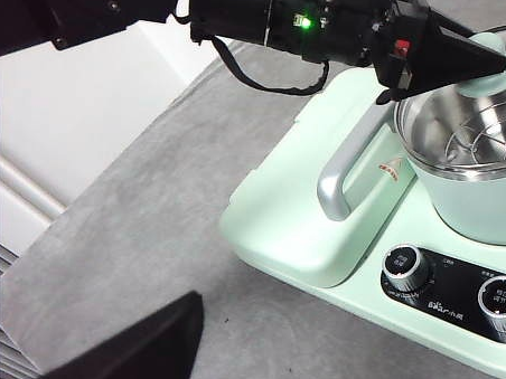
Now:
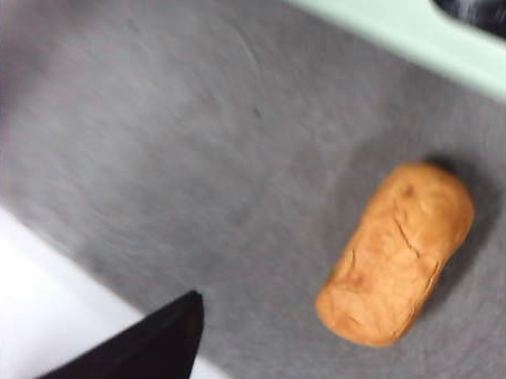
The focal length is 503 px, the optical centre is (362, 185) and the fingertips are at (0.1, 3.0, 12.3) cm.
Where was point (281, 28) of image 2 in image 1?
[312, 316]
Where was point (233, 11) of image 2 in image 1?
[285, 307]
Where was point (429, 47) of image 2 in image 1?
[382, 314]
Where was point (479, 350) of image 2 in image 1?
out of view
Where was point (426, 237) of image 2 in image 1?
out of view
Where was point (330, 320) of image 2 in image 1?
out of view
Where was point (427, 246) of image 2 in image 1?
out of view
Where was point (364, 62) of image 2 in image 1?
[358, 333]
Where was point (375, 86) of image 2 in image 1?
[364, 349]
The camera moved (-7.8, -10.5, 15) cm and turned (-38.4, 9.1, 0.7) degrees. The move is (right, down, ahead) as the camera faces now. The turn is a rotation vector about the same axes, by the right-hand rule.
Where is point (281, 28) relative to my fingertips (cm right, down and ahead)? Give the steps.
Same point in image 1: (312, 316)
Lens distortion: small
Without the rotation = (312, 316) rotated by (38.4, -9.1, -0.7) degrees = (220, -38)
Disparity in y = -38 − 28 = -66 px
Pixels from centre = -38 − 185 = -223 px
Depth = (focal length × move down − pixels from centre × move ahead) / disparity = (503 × (-10.5) − (-223) × 15) / (-66) = (-5281.5 − (-3345)) / (-66) = -1936.5 / (-66) = 29.3 cm
Right of the camera = (x − centre x) × depth / focal length = (281 − 362) × 29.3 / 503 = -4.7 cm
Down from the camera = (y − centre y) × depth / focal length = (28 − 185) × 29.3 / 503 = -9.1 cm
Offset = (right, down, depth) − fingertips = (-4.7, -9.1, 29.3) − (0.1, 3.0, 12.3) = (-4.8, -12.1, 17.0) cm
Would the fingertips close on that exact spot? no
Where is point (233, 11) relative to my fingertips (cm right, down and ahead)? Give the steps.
Same point in image 1: (285, 307)
Lens distortion: small
Without the rotation = (285, 307) rotated by (38.4, -9.1, -0.7) degrees = (188, -48)
Disparity in y = -48 − 11 = -59 px
Pixels from centre = -48 − 185 = -233 px
Depth = (focal length × move down − pixels from centre × move ahead) / disparity = (503 × (-10.5) − (-233) × 15) / (-59) = (-5281.5 − (-3495)) / (-59) = -1786.5 / (-59) = 30.3 cm
Right of the camera = (x − centre x) × depth / focal length = (233 − 362) × 30.3 / 503 = -7.8 cm
Down from the camera = (y − centre y) × depth / focal length = (11 − 185) × 30.3 / 503 = -10.5 cm
Offset = (right, down, depth) − fingertips = (-7.8, -10.5, 30.3) − (0.1, 3.0, 12.3) = (-7.9, -13.5, 18.0) cm
Would the fingertips close on that exact spot? no
